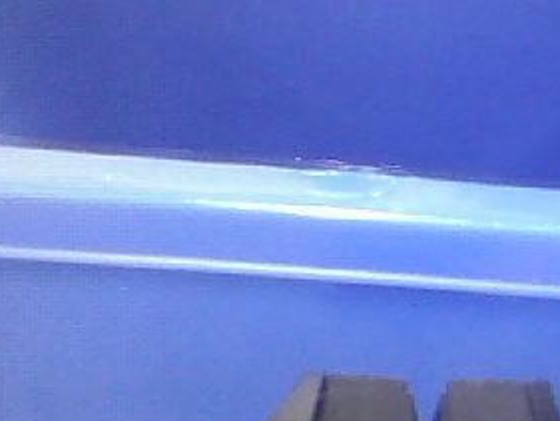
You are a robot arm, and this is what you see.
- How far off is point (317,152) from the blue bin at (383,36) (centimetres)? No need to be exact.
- The straight-line distance between the blue bin at (383,36) and point (317,152) is 7 centimetres.
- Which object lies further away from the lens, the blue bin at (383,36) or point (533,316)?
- Of the blue bin at (383,36) and point (533,316), the one sitting further away is the blue bin at (383,36).
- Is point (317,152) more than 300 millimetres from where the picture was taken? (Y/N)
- Y
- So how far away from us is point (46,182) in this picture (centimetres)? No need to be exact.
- Relative to the camera, point (46,182) sits at a depth of 18 centimetres.
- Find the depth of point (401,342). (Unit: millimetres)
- Point (401,342) has a depth from the camera of 188 millimetres.
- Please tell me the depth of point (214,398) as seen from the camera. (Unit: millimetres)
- Point (214,398) appears at a camera distance of 202 millimetres.
